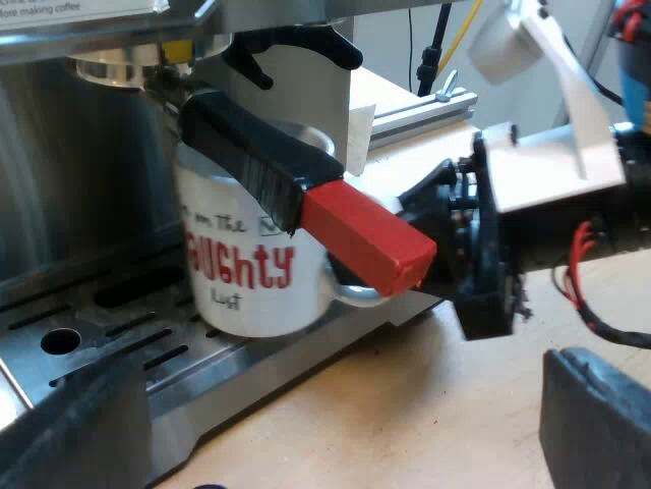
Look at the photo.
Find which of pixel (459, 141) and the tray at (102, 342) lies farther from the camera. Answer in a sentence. Pixel (459, 141) lies farther out.
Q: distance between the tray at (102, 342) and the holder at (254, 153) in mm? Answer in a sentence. It's about 162 mm.
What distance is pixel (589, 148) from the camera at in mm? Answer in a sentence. It's about 249 mm away.
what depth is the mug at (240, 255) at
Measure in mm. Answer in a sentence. That's 297 mm.
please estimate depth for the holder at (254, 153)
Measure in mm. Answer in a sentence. I'd say 224 mm.
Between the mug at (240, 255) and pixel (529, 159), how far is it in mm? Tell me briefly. Approximately 139 mm.
